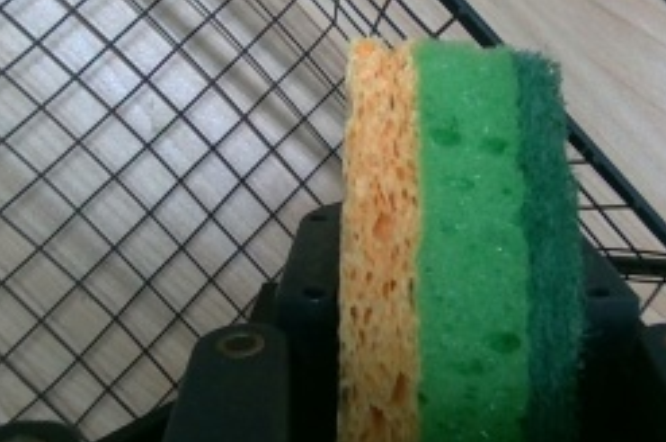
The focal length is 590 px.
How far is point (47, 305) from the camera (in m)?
0.153
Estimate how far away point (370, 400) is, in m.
0.066
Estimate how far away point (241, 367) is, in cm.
6.8
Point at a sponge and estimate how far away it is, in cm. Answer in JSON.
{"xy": [459, 257], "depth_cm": 6.6}
